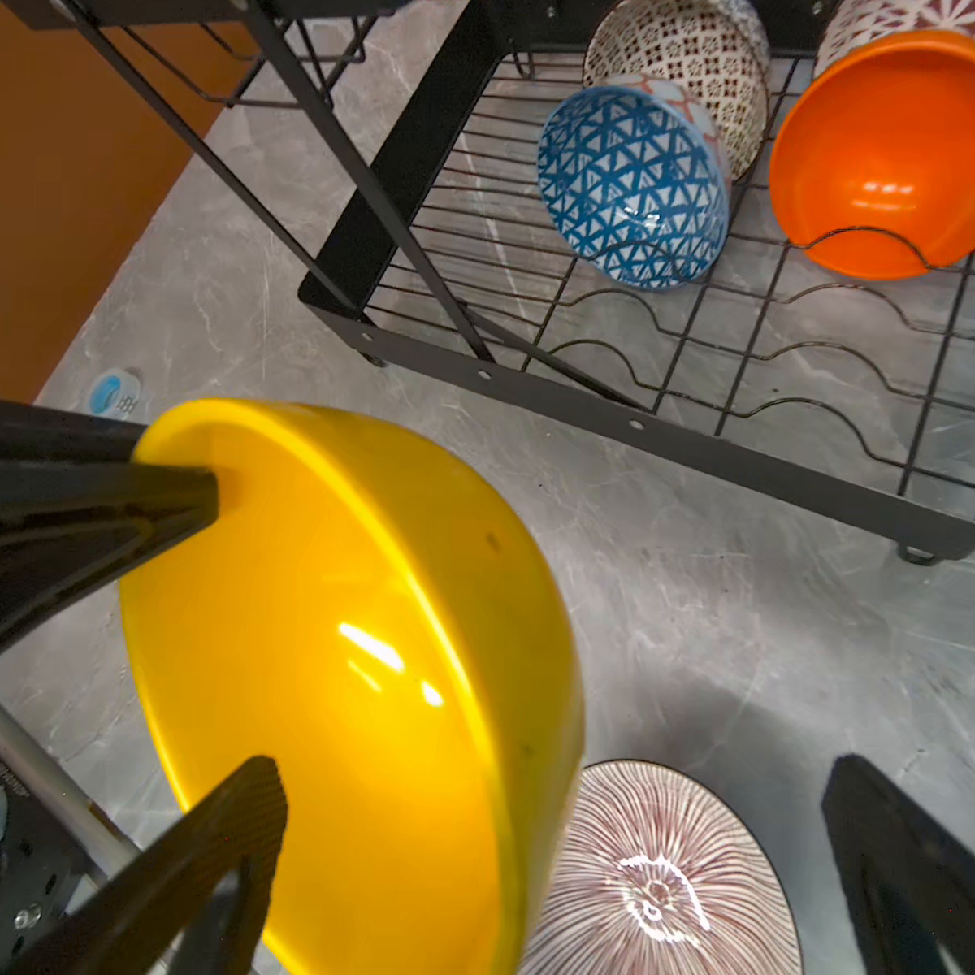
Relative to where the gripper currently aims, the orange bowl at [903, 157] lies 18 centimetres right and 10 centimetres up.
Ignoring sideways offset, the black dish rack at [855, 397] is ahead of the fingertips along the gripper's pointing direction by 23 centimetres.
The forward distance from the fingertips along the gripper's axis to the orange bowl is 27 centimetres.
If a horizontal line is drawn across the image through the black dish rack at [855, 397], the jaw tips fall below it.
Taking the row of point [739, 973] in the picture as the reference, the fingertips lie above it.
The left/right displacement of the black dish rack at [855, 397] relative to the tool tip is 16 centimetres right.
